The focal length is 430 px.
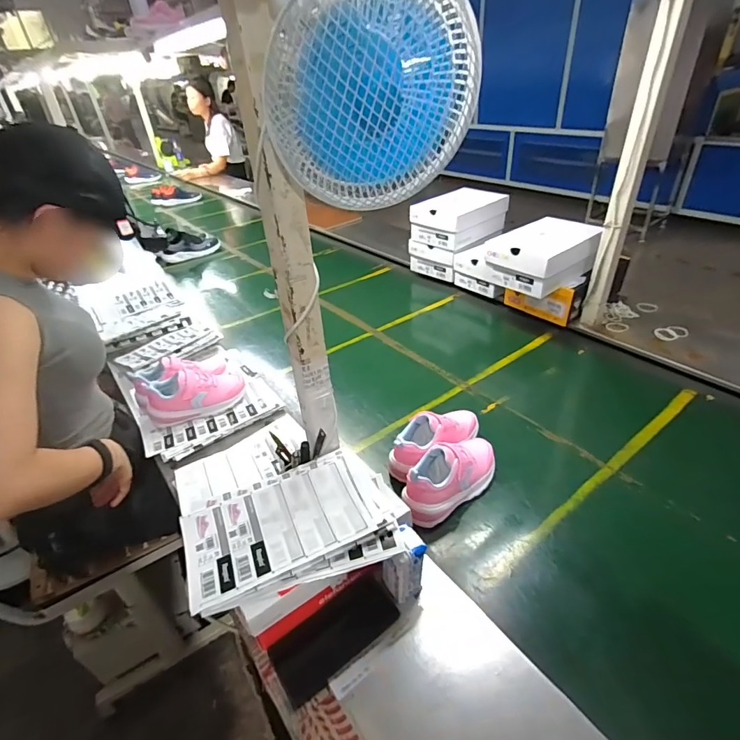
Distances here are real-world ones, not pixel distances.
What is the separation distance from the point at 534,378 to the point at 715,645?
0.718m

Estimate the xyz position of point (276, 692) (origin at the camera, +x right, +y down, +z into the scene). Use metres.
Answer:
(-0.112, 0.387, 0.512)

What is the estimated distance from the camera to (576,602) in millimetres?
604

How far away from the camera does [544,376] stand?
1.178 metres

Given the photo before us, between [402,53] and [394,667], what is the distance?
0.692 m

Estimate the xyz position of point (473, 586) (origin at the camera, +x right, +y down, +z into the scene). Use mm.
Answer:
(152, 317, 627)

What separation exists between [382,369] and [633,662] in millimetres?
704

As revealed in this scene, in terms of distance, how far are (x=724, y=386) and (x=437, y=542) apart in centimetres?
75.7

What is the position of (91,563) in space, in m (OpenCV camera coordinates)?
(-0.569, 0.394, 0.873)

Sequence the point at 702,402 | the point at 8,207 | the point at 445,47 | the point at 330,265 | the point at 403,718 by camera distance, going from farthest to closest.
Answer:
the point at 330,265 > the point at 702,402 > the point at 8,207 > the point at 403,718 > the point at 445,47

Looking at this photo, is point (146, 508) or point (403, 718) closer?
point (403, 718)

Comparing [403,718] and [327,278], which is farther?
[327,278]

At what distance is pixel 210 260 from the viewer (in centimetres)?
196.5

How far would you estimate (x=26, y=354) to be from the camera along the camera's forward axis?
0.605 meters

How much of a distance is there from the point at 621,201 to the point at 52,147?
1123mm

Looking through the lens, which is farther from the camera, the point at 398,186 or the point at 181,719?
the point at 181,719

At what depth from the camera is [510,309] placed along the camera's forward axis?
1326mm

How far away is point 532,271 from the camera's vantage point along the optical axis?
41.52 inches

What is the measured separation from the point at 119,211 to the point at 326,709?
81.7 centimetres

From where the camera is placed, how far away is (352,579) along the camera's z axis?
59.6 cm

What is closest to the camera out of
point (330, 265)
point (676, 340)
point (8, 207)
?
point (8, 207)

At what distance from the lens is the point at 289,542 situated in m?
0.556

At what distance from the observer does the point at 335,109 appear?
17.93 inches
